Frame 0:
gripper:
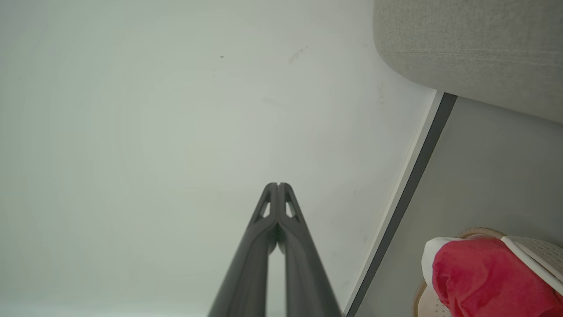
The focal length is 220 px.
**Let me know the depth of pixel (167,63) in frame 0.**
roughly 47.0 cm

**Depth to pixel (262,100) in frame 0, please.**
roughly 52.2 cm

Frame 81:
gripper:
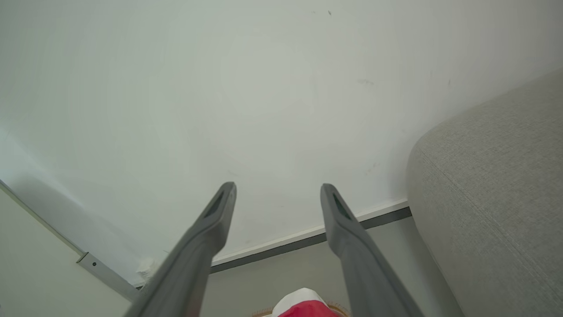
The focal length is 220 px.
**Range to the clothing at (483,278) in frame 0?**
roughly 31.4 cm

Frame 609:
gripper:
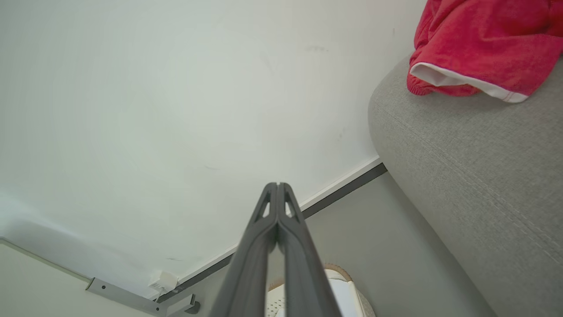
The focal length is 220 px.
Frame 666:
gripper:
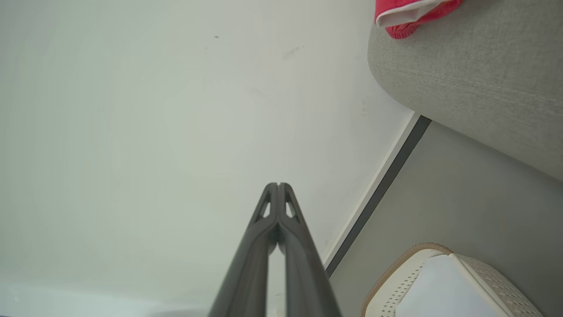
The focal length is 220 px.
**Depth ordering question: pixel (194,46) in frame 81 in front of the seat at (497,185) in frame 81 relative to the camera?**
no

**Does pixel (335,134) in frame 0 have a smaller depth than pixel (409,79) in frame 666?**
no

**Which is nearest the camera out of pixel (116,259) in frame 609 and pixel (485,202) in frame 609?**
pixel (485,202) in frame 609

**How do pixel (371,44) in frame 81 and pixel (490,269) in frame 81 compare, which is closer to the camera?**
pixel (490,269) in frame 81

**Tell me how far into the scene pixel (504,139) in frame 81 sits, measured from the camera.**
roughly 26.4 cm

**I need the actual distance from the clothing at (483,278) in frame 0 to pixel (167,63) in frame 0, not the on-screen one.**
roughly 72.1 cm

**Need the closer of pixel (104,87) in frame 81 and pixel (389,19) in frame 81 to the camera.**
pixel (389,19) in frame 81

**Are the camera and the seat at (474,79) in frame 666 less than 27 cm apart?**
yes

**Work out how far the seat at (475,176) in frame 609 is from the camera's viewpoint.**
roughly 19.7 cm

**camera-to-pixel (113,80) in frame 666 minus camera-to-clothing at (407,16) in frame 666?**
roughly 28.4 cm

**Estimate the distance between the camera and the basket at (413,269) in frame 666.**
roughly 43.4 cm

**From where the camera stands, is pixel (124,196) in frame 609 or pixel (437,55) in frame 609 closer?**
pixel (437,55) in frame 609

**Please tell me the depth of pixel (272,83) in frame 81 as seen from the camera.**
roughly 50.5 cm

